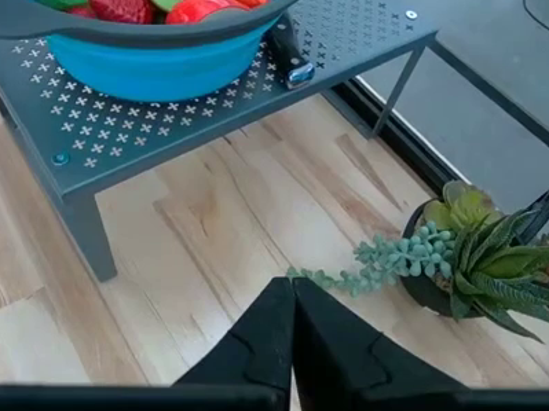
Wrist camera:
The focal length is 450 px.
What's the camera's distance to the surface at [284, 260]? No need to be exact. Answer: Approximately 0.39 meters
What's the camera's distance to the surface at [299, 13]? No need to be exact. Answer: Approximately 0.36 meters
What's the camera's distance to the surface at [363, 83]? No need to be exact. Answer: Approximately 0.51 meters
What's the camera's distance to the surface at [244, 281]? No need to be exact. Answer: Approximately 0.38 meters
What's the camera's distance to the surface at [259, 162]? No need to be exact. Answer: Approximately 0.45 meters
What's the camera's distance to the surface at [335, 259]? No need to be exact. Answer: Approximately 0.40 meters
